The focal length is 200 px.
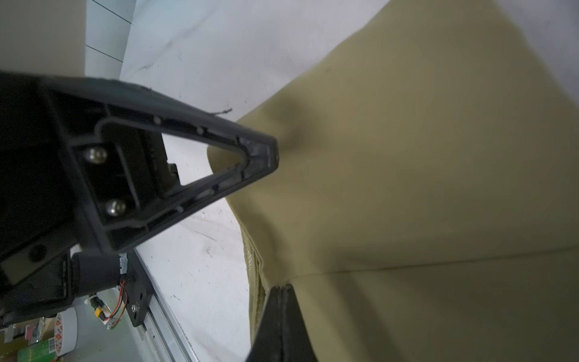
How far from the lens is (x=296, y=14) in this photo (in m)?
0.19

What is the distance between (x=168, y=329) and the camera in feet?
0.90

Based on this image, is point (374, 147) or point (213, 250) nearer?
point (374, 147)

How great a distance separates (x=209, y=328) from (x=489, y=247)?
9.99 inches

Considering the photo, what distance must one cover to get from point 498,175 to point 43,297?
436mm

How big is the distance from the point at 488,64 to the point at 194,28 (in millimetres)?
331

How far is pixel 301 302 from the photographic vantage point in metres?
0.15

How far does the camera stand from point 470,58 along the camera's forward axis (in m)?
0.10

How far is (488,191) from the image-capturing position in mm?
97

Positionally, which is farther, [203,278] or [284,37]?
[203,278]

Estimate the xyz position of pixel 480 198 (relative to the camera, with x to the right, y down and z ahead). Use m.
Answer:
(0.097, 0.008, 0.098)

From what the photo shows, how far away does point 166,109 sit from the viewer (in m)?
0.08

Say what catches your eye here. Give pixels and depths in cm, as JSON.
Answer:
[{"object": "cloth", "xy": [422, 157], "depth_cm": 10.8}]

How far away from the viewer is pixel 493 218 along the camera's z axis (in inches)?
3.82

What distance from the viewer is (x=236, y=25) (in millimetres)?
236

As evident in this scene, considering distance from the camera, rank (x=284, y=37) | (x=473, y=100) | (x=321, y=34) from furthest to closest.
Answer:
(x=284, y=37) > (x=321, y=34) > (x=473, y=100)

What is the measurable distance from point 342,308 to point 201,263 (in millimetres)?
176

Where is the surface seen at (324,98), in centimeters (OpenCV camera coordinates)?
(2.9, -5.2, 13.7)
